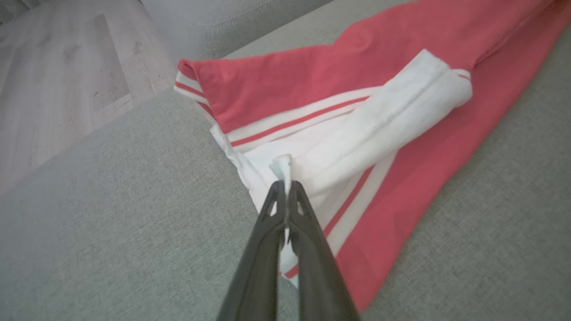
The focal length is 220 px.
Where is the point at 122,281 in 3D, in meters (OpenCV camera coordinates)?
(-0.109, 0.075, 0.141)

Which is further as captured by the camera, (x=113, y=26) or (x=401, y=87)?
(x=113, y=26)

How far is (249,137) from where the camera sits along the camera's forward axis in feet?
0.505

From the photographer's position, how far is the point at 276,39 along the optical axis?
26.5 centimetres

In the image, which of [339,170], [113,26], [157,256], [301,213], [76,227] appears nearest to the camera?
[301,213]

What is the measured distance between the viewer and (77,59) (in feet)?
3.851

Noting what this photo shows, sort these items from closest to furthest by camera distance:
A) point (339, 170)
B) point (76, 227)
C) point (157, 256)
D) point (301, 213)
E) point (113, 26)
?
point (301, 213) < point (339, 170) < point (157, 256) < point (76, 227) < point (113, 26)

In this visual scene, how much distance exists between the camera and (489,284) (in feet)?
0.353

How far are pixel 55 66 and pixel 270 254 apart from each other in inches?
72.65

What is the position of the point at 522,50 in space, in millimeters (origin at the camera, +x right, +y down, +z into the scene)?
(192, -97, 163)

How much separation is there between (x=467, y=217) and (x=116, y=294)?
22.5cm

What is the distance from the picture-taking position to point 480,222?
121mm

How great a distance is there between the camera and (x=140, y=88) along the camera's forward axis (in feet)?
3.004

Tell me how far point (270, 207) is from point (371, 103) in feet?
0.286

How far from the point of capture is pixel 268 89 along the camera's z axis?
0.153 m

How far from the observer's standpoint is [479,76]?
15.8cm

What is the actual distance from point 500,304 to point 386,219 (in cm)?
6.9

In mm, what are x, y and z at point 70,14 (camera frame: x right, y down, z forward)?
(-1745, -1271, 1639)

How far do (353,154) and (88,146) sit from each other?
283mm

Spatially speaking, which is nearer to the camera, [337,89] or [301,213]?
[301,213]

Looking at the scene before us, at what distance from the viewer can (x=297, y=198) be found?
0.092 m

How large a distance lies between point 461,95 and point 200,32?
45.3 centimetres
